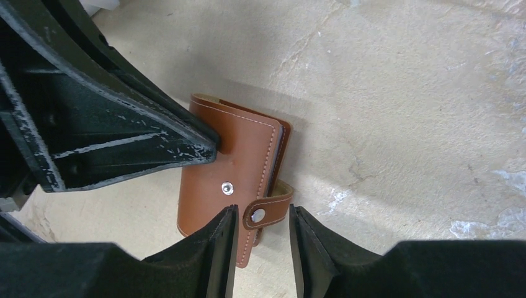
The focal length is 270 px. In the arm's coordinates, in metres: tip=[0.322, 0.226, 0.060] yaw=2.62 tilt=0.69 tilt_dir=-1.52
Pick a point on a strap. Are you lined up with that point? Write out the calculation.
Strap: at (273, 204)
Spot straight below the gripper: (292, 175)
Offset right in the image ≈ -0.002 m
Offset up in the image ≈ -0.012 m
Image right, in the arm's axes = (cos(yaw), sin(yaw)) = (cos(2.62), sin(2.62)) = (-0.867, 0.498)
Image up, in the arm's axes = (-sin(yaw), cos(yaw)) = (-0.498, -0.867)
Move = offset right · image right + offset up · image up = -0.002 · (-0.867, 0.498) + (-0.012) · (-0.498, -0.867) = (0.008, 0.009) m
New position = tip + move = (0.322, 0.226) + (0.008, 0.009) = (0.330, 0.235) m
Length of the move = √(0.008² + 0.009²) = 0.012 m
Lined up (within 0.02 m)? 0.012 < 0.02, so yes
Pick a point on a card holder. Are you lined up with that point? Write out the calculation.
Card holder: at (232, 181)
Spot straight below the gripper: (292, 175)
Offset right in the image ≈ -0.030 m
Offset up in the image ≈ 0.000 m
Image right, in the arm's axes = (cos(yaw), sin(yaw)) = (cos(2.62), sin(2.62)) = (-0.867, 0.498)
Image up, in the arm's axes = (-sin(yaw), cos(yaw)) = (-0.498, -0.867)
Move = offset right · image right + offset up · image up = -0.030 · (-0.867, 0.498) + 0.000 · (-0.498, -0.867) = (0.026, -0.015) m
New position = tip + move = (0.322, 0.226) + (0.026, -0.015) = (0.348, 0.211) m
Length of the move = √(0.026² + (-0.015)²) = 0.030 m
Lined up (within 0.02 m)? 0.030 ≥ 0.02, so no
